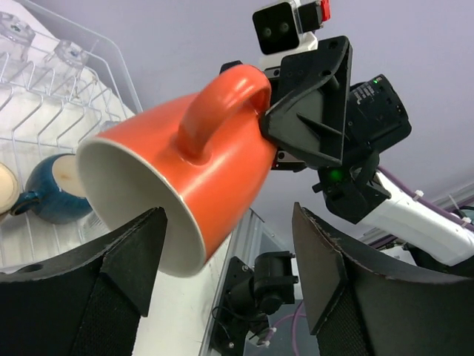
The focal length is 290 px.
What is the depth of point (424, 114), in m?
0.610
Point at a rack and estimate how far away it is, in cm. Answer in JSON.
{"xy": [45, 122], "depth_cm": 46.6}
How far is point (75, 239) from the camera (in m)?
0.402
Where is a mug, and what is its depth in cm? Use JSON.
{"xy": [53, 194], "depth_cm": 33.4}
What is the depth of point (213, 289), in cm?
55.3
